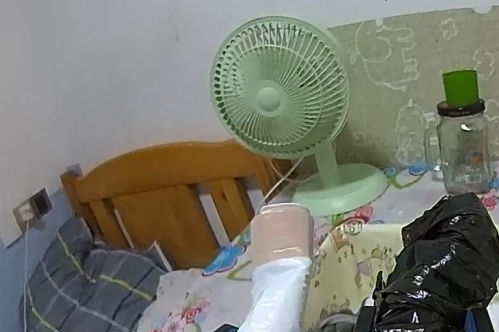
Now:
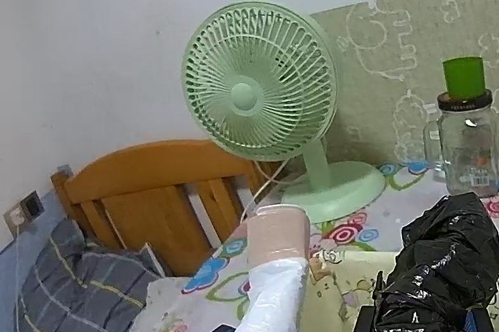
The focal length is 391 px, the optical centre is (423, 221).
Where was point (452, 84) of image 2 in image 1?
[450, 93]
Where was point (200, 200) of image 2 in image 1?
[211, 200]
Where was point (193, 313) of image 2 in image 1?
[213, 291]
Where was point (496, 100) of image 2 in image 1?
[489, 109]
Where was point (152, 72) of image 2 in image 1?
[170, 77]
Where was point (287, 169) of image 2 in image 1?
[298, 169]
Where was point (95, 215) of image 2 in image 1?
[103, 214]
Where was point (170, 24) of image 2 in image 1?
[189, 32]
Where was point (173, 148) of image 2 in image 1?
[187, 149]
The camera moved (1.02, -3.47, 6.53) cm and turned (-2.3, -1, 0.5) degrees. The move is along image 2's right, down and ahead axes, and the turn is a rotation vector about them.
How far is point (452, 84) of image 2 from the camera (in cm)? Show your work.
Match in image 1: (450, 93)
Lens distortion: too large to triangulate
Depth ~ 46.4 cm
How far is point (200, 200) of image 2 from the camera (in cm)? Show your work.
Match in image 1: (211, 200)
Lens distortion: too large to triangulate
Depth ~ 79.2 cm
